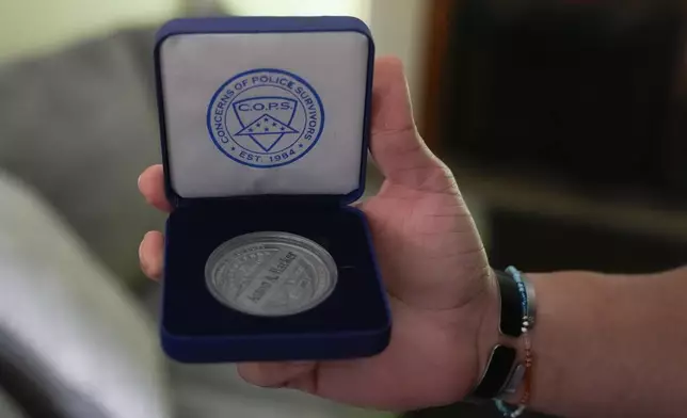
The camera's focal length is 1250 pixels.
> What is the depth value of the blue velvet presentation box? No need to be exact. Use a full sentence.
Along the camera's viewing axis, the blue velvet presentation box is 503 millimeters out.
> Find the real distance, not the image one, between the silver coin near column 271, row 274 and the blue velvet presentation box near column 267, row 180. No need to be exact. Use a full sentence.
Taking depth into account, the silver coin near column 271, row 274 and the blue velvet presentation box near column 267, row 180 are 41 millimeters apart.
> What's the camera's distance to the box lid? No need to be exact. Use a full sentence.
The box lid has a depth from the camera of 487 millimeters.
> Which is the closer of the two, the point at column 224, row 37 or the point at column 556, row 347? Use a full sentence.
Out of the point at column 224, row 37 and the point at column 556, row 347, closest to the camera is the point at column 224, row 37.
> distance from camera to the point at column 322, row 190? No need to be exact. Use a full sentence.
The estimated depth of the point at column 322, row 190 from the camera is 511 millimeters.
